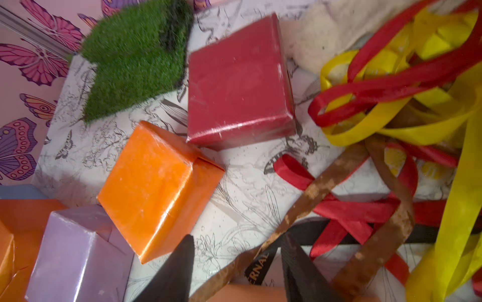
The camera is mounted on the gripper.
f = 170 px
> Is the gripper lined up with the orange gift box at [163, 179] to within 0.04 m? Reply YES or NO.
NO
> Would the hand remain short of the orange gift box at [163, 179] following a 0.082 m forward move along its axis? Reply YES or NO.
YES
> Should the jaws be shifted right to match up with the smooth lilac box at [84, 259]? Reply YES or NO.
NO
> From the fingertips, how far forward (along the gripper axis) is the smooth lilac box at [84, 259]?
0.085 m
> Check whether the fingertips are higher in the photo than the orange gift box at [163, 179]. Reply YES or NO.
NO
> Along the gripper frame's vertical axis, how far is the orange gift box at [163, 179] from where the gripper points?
down 0.043 m
